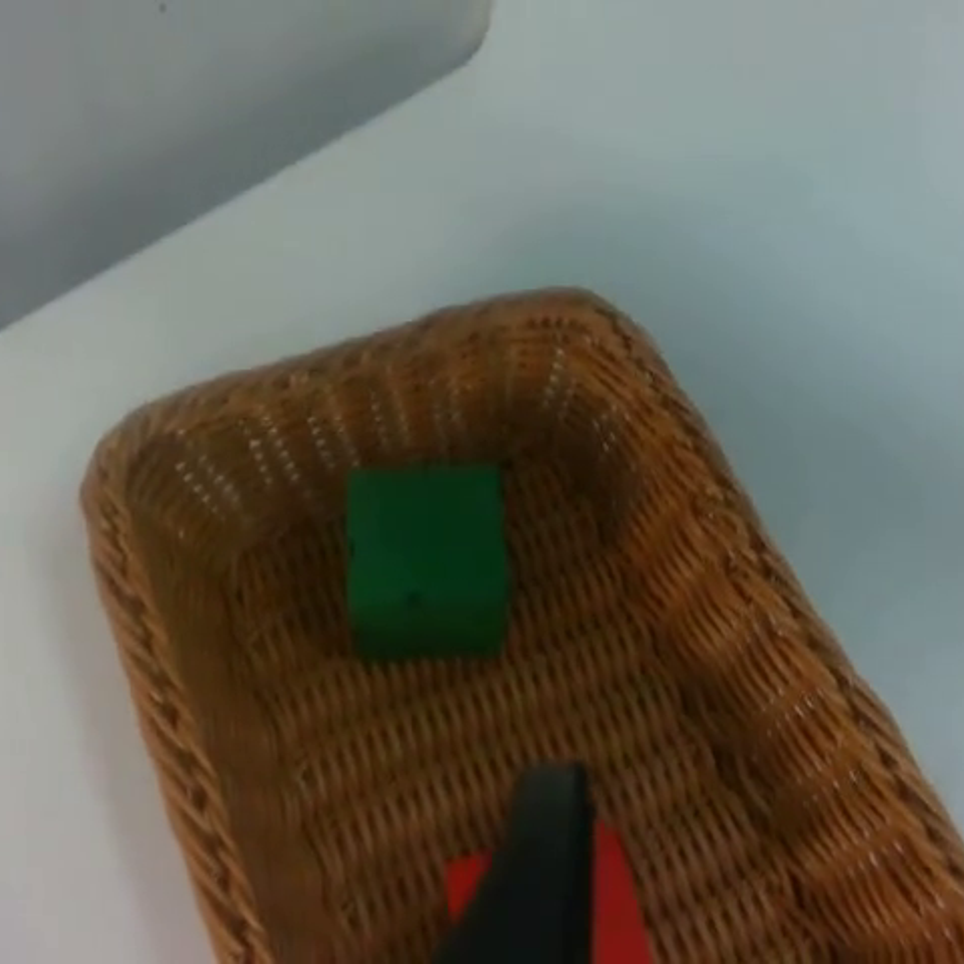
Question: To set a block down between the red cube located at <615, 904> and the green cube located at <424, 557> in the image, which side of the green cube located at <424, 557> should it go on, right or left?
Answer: Right.

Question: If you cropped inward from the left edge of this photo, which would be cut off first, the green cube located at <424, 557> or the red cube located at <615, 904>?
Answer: The green cube.

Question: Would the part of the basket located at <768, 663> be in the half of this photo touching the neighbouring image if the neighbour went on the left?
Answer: No.

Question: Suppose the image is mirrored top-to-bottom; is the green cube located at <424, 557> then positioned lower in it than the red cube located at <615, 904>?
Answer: Yes.

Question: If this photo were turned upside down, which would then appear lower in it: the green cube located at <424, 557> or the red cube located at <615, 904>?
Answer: The green cube.

